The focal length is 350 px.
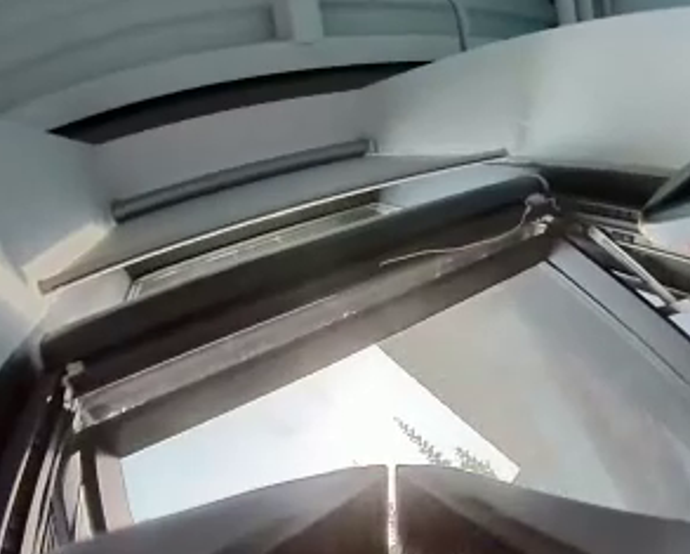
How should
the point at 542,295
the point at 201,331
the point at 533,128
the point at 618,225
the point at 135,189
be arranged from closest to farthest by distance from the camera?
the point at 201,331 → the point at 618,225 → the point at 542,295 → the point at 533,128 → the point at 135,189

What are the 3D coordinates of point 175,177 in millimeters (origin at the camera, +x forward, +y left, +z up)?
(911, 452, 261)

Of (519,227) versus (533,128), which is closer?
(519,227)

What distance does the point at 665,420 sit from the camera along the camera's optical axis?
31.1cm

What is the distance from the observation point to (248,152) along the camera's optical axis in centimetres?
97.0

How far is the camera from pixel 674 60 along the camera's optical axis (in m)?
0.292

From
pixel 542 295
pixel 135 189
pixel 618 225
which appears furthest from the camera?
pixel 135 189

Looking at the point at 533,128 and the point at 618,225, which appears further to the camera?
the point at 533,128

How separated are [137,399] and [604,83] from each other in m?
0.690

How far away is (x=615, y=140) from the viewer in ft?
1.351

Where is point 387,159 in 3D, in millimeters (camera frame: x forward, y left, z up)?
(879, -102, 300)

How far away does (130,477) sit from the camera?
30.3 centimetres

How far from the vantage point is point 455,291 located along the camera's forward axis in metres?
0.436

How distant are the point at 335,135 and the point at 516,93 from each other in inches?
24.21

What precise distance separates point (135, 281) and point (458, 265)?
817 millimetres

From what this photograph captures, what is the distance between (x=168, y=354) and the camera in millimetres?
315

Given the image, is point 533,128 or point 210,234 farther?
point 533,128

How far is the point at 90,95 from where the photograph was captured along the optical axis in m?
0.866

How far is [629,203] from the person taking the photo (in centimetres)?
38.4

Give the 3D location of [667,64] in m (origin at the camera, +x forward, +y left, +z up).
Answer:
(0.303, -0.393, 0.278)

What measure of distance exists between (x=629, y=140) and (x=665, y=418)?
1.260 feet

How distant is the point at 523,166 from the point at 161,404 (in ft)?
2.076

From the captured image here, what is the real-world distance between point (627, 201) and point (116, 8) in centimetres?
149.4
